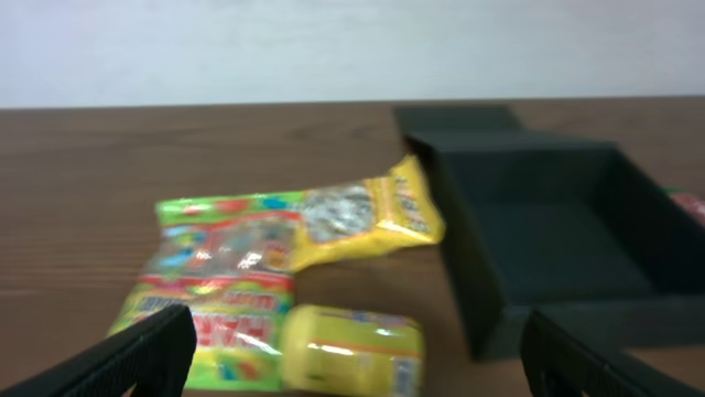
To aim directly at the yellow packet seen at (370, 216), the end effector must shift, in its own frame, down.
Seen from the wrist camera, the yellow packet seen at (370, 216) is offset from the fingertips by 0.015 metres right.
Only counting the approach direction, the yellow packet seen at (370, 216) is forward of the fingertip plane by 0.240 metres.
